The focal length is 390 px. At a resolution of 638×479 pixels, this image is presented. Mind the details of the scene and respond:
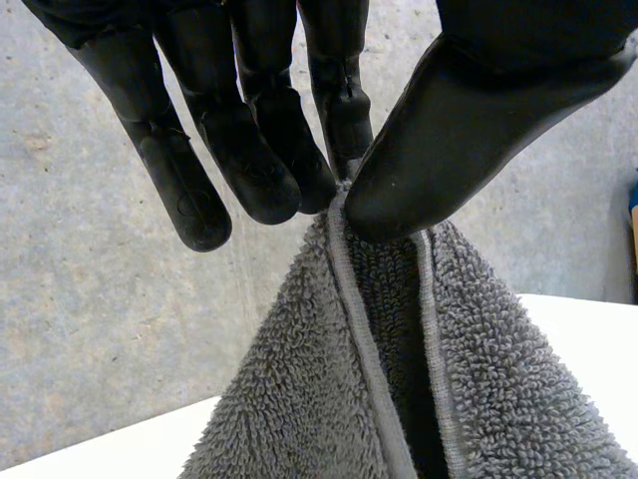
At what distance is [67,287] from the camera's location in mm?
529

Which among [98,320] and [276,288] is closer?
[98,320]

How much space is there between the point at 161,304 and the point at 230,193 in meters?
0.203

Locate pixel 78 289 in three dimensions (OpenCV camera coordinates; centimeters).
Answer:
(-33.3, 6.5, 53.5)

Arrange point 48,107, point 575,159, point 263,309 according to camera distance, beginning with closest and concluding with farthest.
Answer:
point 48,107
point 263,309
point 575,159

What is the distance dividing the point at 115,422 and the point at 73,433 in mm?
51

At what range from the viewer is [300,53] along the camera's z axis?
0.702 metres

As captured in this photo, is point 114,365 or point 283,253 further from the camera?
point 283,253

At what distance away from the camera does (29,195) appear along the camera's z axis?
1.676 ft

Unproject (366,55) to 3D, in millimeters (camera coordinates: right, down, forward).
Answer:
(91, -368, 766)

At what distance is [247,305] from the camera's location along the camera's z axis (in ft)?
2.120

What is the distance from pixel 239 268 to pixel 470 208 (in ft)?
1.795

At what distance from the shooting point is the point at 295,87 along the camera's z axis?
2.295ft

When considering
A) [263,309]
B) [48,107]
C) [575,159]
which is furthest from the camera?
[575,159]

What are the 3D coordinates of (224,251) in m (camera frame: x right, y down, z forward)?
(-0.153, 0.015, 0.630)

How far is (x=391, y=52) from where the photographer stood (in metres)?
0.795

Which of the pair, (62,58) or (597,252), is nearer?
(62,58)

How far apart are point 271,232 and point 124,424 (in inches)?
14.20

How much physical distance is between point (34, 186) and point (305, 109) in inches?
17.15

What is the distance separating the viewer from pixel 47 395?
1.694ft

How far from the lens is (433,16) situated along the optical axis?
850 millimetres

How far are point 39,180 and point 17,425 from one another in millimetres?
320

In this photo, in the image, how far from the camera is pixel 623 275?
120.0cm
